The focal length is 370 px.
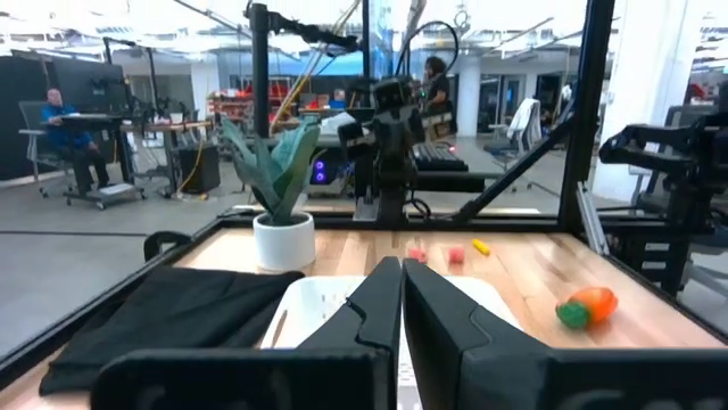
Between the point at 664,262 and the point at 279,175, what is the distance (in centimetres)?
116.6

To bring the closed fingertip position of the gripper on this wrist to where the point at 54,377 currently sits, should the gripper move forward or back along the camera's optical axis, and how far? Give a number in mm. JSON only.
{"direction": "forward", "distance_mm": 272}

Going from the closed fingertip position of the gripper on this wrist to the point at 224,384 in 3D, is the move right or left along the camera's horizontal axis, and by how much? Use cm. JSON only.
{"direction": "left", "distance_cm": 2.4}

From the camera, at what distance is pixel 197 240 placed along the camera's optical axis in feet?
2.54

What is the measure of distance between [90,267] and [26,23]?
3742 millimetres

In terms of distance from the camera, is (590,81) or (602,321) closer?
(602,321)

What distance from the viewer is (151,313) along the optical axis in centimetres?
48.7

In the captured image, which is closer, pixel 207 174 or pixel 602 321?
pixel 602 321

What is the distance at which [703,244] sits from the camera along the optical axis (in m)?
1.09

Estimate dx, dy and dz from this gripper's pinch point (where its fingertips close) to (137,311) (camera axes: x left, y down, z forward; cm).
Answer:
(32.0, 11.9, 38.2)

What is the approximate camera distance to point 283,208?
0.68 metres

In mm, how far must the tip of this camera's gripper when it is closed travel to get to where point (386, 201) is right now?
759

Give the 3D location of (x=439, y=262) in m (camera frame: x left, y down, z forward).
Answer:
(-0.140, 0.104, 0.712)

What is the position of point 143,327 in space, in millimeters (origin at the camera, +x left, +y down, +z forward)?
(281, 149, 459)

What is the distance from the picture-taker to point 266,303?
0.53 m

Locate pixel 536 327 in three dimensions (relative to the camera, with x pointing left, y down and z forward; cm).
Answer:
(-23.5, 16.5, 51.0)

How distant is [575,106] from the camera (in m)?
0.84

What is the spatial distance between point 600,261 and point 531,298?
9.41 inches

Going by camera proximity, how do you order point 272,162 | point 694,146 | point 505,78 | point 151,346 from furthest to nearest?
1. point 505,78
2. point 694,146
3. point 272,162
4. point 151,346

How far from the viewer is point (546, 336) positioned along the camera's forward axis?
19.29 inches

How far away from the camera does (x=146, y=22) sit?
460.8cm

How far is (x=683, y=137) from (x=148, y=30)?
18.229 feet

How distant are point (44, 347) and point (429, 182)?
1006 mm

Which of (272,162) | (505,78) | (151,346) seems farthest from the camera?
(505,78)

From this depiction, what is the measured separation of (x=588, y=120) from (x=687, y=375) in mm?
963

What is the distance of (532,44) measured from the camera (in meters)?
4.76

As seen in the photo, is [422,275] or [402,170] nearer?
[422,275]
